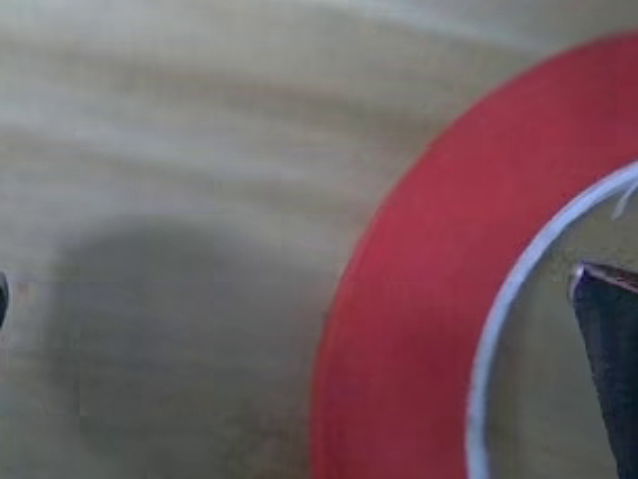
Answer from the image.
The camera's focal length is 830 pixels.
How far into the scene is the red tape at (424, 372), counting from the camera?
11.2 cm
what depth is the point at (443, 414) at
11.1 cm
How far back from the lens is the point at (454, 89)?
12.9 cm
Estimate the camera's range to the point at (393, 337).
11.2 cm
